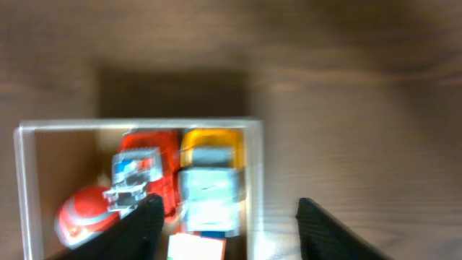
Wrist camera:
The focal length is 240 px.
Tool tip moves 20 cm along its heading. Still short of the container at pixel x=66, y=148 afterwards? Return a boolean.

False

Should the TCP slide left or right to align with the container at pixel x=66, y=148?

Left, I think.

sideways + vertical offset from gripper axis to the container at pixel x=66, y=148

Go 16.8 cm to the left and 4.7 cm down.

